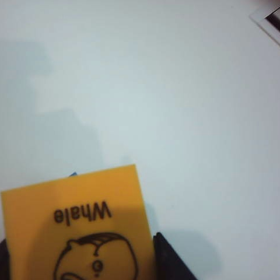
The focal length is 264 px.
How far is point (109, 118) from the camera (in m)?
0.23
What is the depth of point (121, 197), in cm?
9.7
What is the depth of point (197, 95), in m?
0.25
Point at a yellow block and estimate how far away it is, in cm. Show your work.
Location: (78, 224)
Opposite edges: (6, 240), (147, 221)
Apparent size = √((147 - 6)² + (240 - 221)²) = 142 px
Actual size ≈ 4.9 cm
Depth = focal length × actual size / apparent size = 264 × 4.9 / 142 = 9.1 cm
